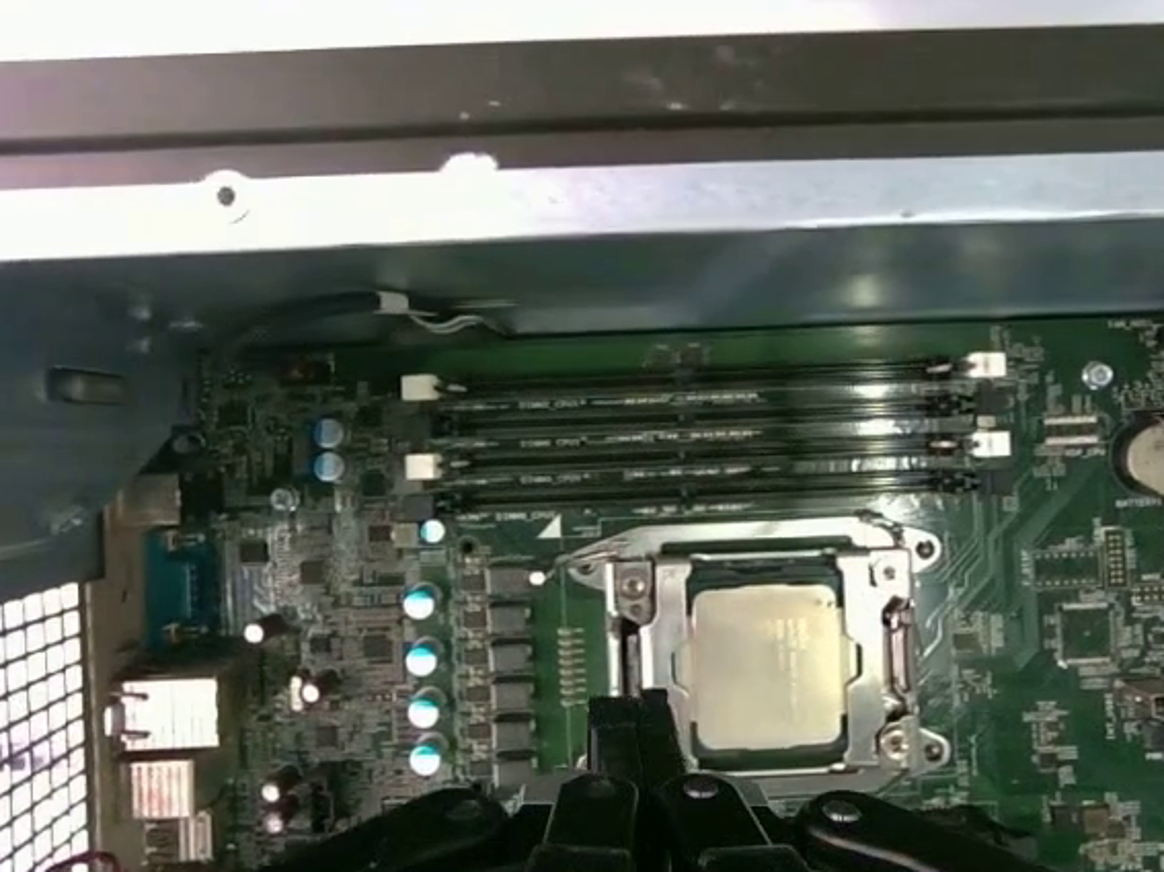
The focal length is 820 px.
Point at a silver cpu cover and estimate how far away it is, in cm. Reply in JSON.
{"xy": [785, 674], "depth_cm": 21.6}
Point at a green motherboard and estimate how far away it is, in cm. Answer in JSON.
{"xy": [393, 503], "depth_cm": 22.3}
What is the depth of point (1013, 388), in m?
0.227
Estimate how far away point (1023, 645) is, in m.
0.225
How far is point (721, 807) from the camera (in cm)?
10.6
